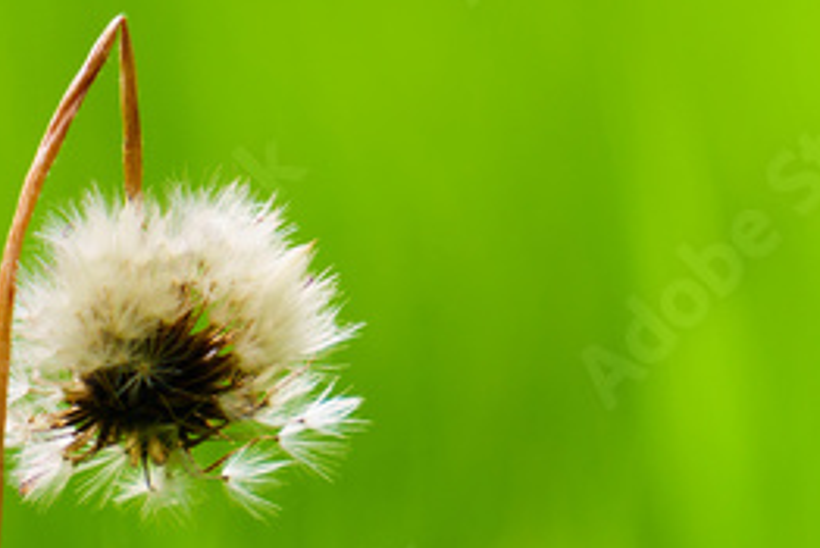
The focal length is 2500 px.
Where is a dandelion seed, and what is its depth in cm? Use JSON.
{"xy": [173, 355], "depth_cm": 24.6}
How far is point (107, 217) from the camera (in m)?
0.243
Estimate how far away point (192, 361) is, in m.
0.247
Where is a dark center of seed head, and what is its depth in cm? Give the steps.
Location: (154, 392)
Edge pixels: (67, 449), (233, 352)
Size in the image = sqrt((233 - 67)**2 + (449 - 352)**2) = 192 px
Real size ~ 1.9 cm
Depth = focal length * real size / size in the image = 2500 * 1.9 / 192 = 24.7 cm
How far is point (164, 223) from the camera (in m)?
0.243
